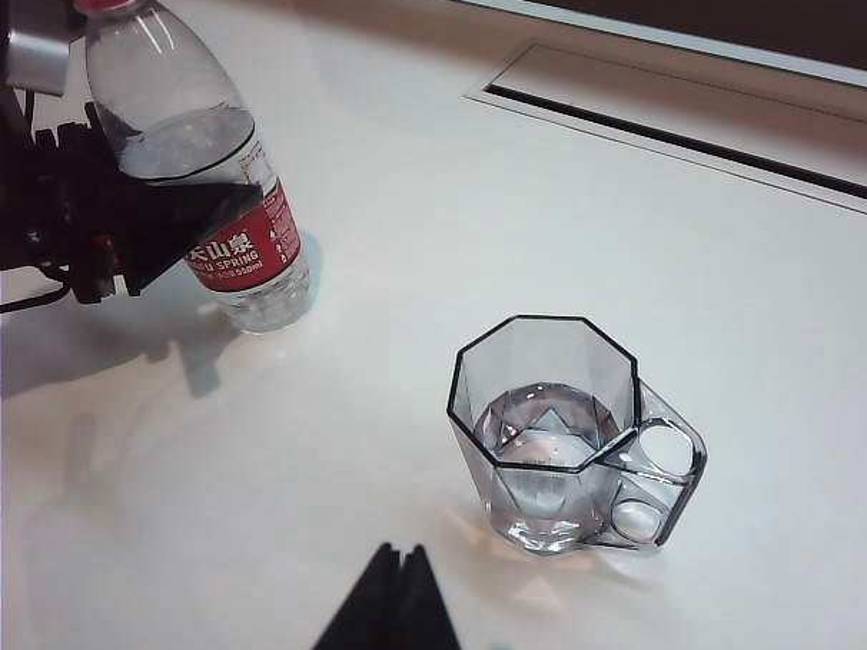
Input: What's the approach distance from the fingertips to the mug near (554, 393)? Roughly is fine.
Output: 20 cm
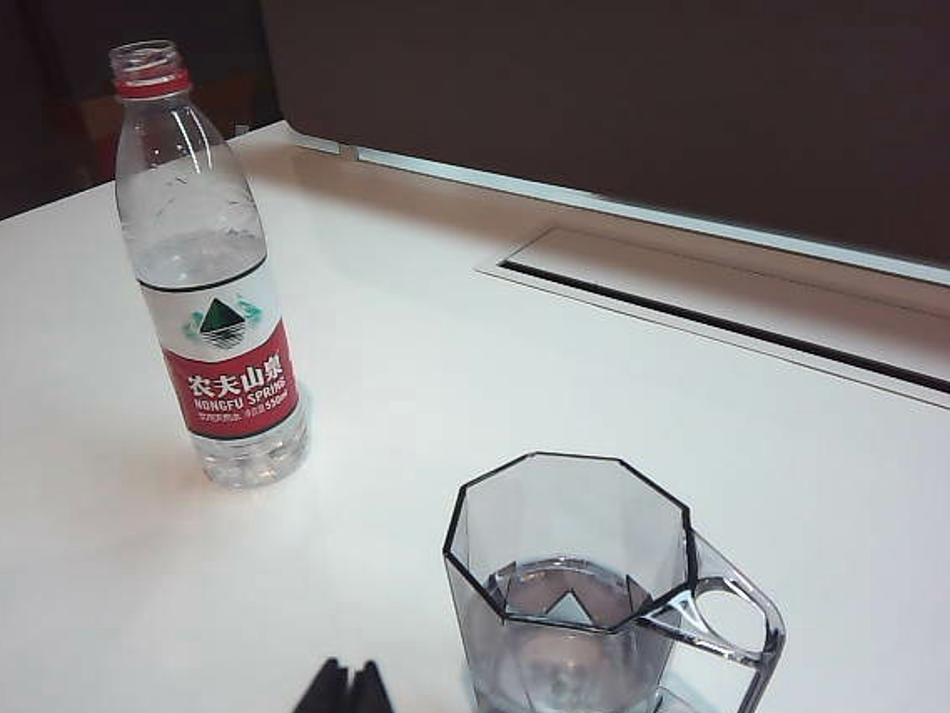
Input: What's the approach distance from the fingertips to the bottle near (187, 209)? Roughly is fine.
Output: 27 cm
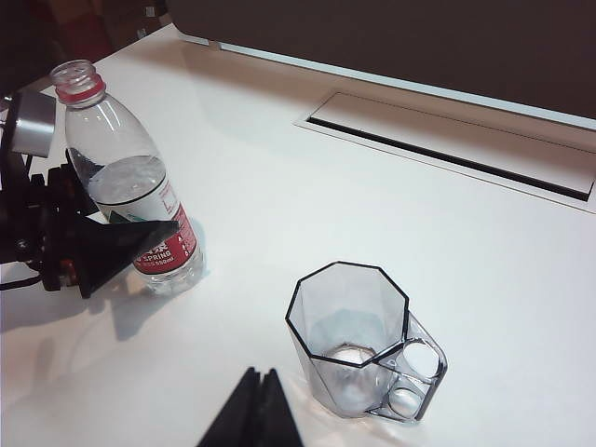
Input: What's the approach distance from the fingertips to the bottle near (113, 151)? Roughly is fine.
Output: 24 cm
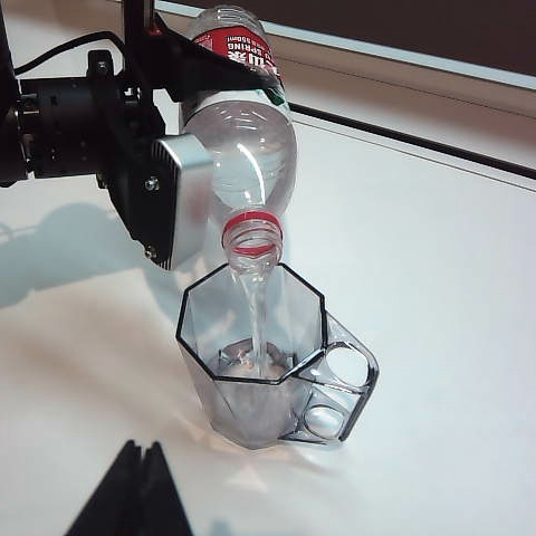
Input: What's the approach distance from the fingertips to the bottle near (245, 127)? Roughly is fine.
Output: 21 cm
